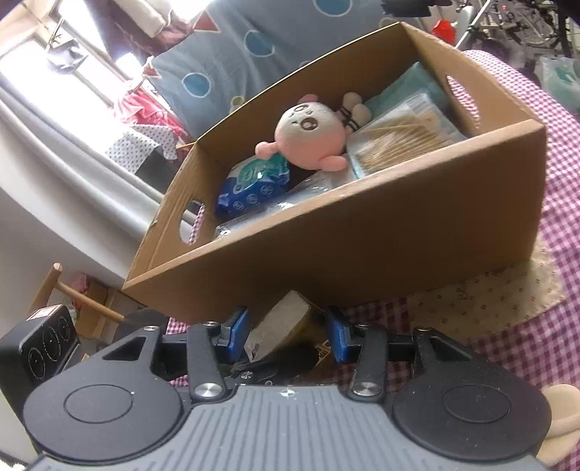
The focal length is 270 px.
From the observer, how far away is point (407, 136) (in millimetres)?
240

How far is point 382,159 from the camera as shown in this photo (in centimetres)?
25.6

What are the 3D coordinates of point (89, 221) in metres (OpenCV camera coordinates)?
(-0.862, -0.116, 0.940)

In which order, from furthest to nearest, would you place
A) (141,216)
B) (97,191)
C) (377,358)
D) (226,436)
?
(141,216), (97,191), (377,358), (226,436)

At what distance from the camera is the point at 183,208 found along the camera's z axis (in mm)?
353

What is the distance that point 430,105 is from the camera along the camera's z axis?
21.7 cm

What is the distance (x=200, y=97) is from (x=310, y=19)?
2.988 ft

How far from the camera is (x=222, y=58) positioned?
1.360 meters

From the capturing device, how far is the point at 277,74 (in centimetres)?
142.6

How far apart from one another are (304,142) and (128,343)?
0.893 ft

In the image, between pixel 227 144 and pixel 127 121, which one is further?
pixel 127 121

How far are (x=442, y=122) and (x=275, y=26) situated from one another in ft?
4.934

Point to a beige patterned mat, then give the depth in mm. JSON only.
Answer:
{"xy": [489, 300], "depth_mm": 152}

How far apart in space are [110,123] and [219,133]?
6.495 ft

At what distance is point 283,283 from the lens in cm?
19.1

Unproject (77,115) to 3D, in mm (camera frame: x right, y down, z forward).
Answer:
(-1680, -1055, 1463)

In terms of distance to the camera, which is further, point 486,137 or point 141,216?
point 141,216

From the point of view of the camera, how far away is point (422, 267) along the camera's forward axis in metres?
0.160
